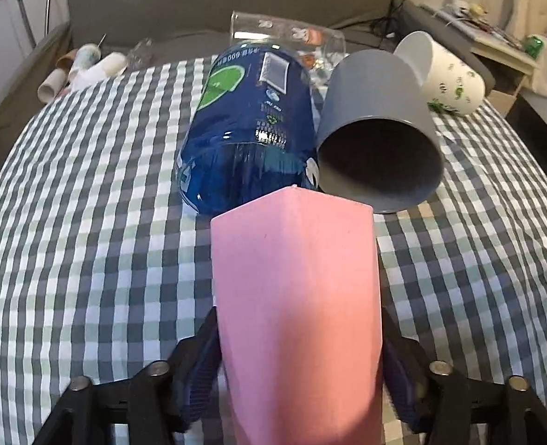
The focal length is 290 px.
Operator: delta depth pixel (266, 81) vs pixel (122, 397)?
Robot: by 66 mm
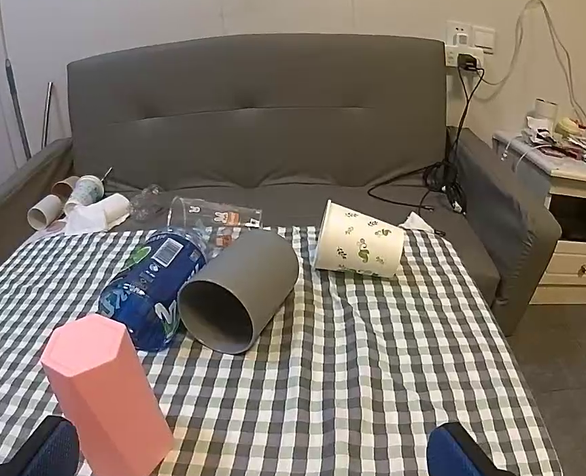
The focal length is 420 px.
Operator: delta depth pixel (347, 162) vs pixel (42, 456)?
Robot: by 1130 mm
